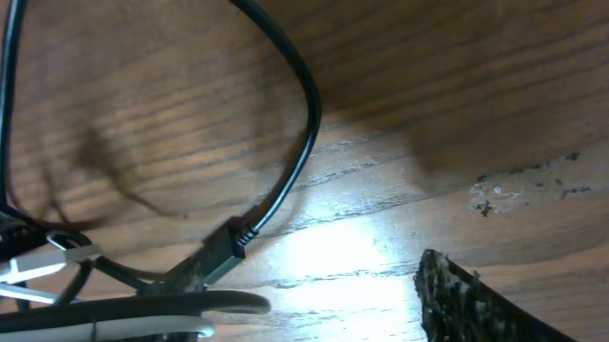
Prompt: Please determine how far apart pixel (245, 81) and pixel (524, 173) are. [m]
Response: 0.104

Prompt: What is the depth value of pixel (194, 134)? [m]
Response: 0.128

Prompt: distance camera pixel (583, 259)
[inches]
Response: 4.7

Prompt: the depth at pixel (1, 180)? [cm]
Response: 15.0

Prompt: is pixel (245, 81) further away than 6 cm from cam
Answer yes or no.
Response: Yes.

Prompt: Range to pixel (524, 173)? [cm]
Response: 11.2

